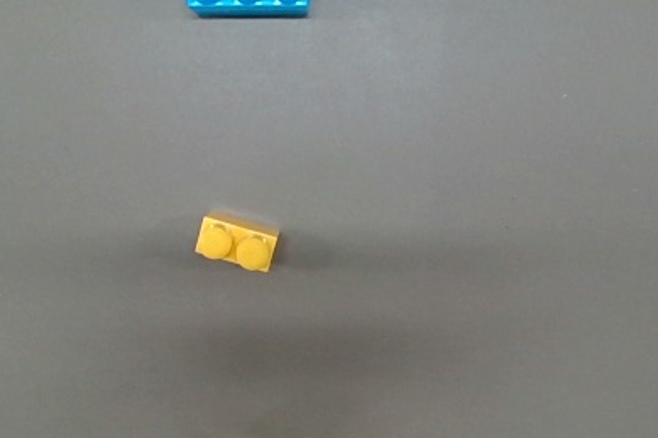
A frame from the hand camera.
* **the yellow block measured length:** 0.060 m.
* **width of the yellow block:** 0.035 m.
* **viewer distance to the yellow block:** 0.534 m.
